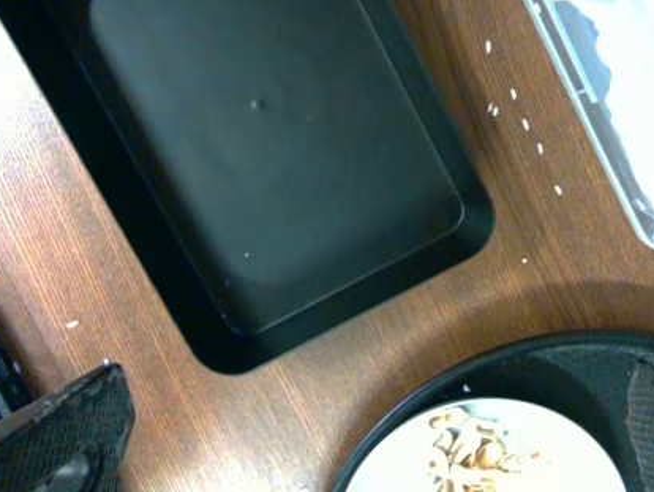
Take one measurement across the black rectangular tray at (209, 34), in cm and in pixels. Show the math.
Actual size ≈ 19.5 cm
Edge pixels: (87, 166), (392, 10)
Apparent size = √((392 − 87)² + (166 − 10)²) = 343 px
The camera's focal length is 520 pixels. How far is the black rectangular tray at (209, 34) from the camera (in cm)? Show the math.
Depth = focal length × actual size ÷ apparent size = 520 × 19.5 ÷ 343 = 29.6 cm
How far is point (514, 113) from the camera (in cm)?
31.9
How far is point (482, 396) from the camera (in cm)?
33.2
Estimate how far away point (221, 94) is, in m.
0.311
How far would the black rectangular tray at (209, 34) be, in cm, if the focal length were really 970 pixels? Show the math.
Depth = focal length × actual size ÷ apparent size = 970 × 19.5 ÷ 343 = 55.1 cm
